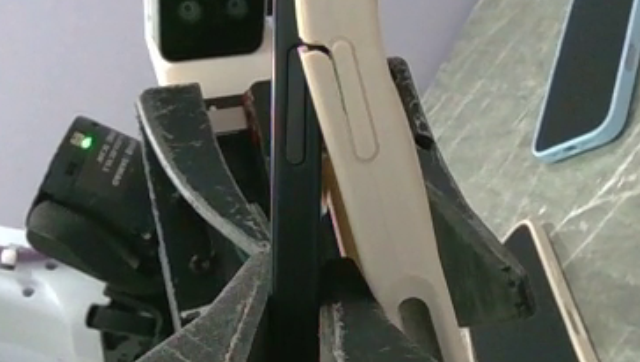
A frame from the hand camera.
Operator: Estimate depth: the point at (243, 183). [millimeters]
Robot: About 258 mm from the camera.
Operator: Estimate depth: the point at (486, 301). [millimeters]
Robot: About 217 mm from the camera.
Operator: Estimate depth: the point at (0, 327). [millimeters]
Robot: About 403 mm from the camera.
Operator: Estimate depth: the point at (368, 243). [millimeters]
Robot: About 117 mm from the camera.
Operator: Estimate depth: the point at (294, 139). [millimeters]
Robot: About 116 mm from the camera.
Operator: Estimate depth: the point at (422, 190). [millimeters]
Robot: About 120 mm from the camera.
